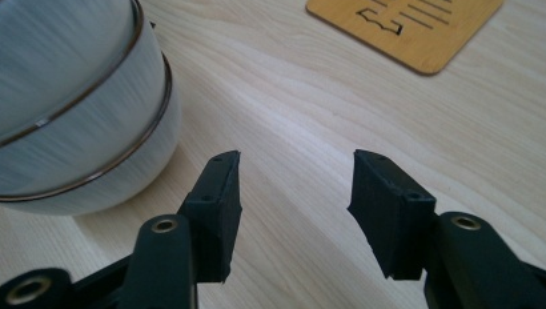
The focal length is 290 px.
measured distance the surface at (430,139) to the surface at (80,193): 8.9 inches.
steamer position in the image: Can't see any steamer.
